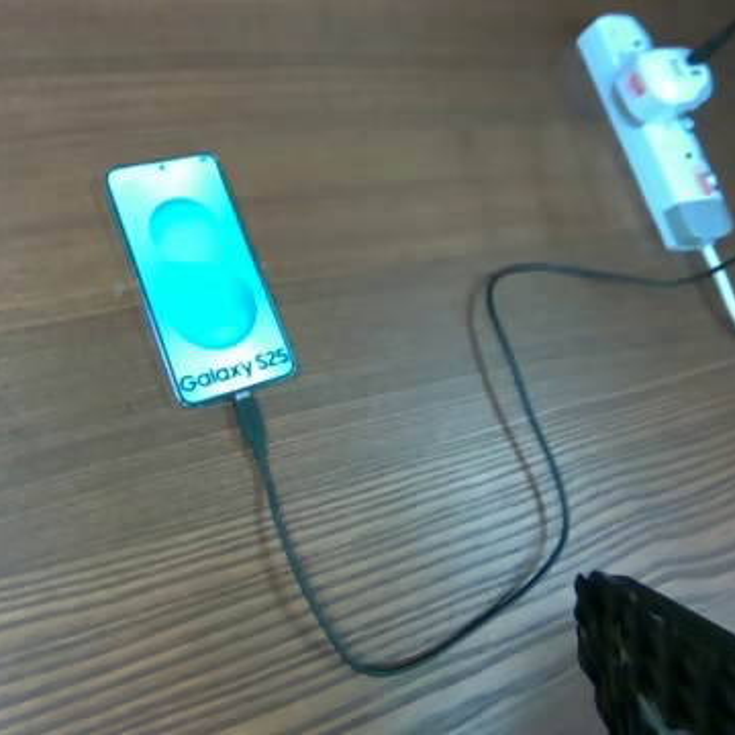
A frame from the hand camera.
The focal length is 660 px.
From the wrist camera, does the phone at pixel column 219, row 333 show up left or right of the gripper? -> left
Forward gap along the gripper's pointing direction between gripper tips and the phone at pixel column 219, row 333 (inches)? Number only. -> 10.5
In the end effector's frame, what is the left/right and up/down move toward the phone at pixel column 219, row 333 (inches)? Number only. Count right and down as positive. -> [-1.5, 2.8]
